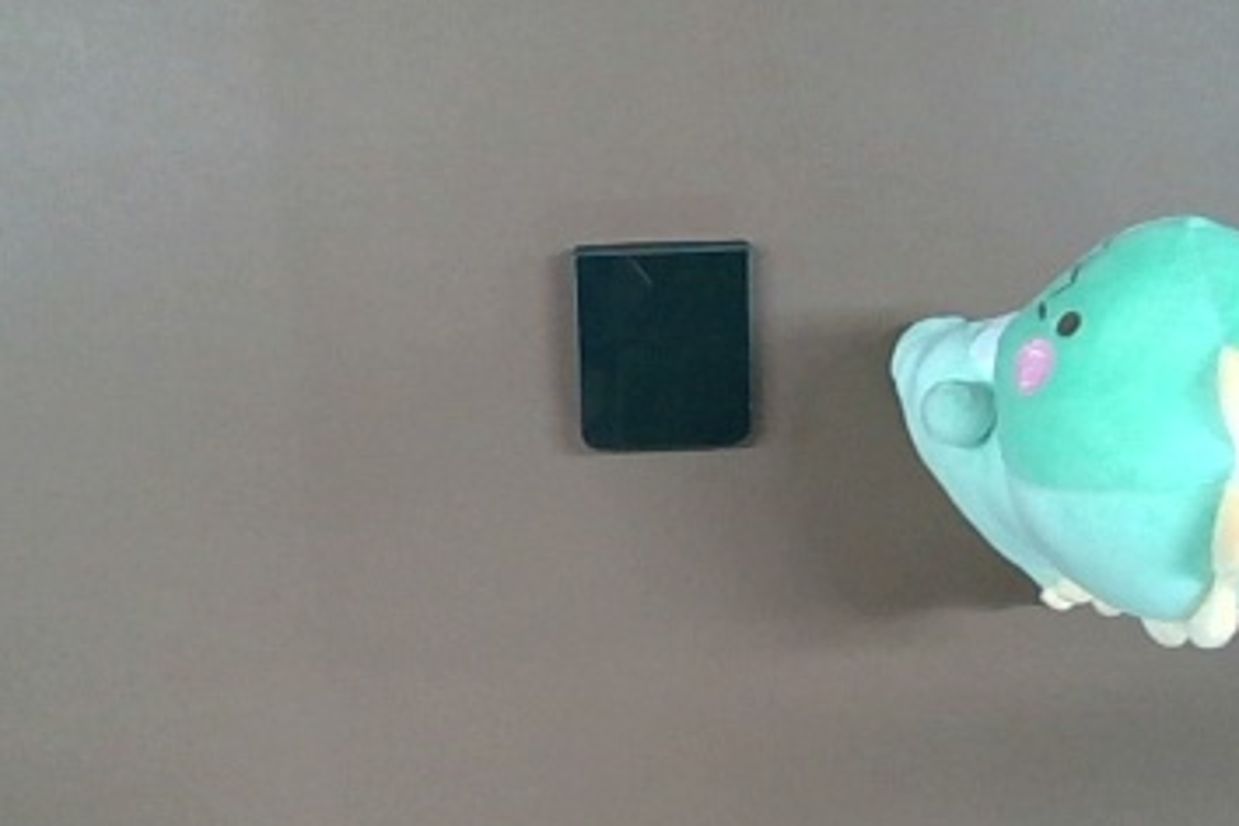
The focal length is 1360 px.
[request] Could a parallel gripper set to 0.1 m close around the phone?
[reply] Yes
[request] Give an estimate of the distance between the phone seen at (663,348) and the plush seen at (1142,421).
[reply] 0.215 m
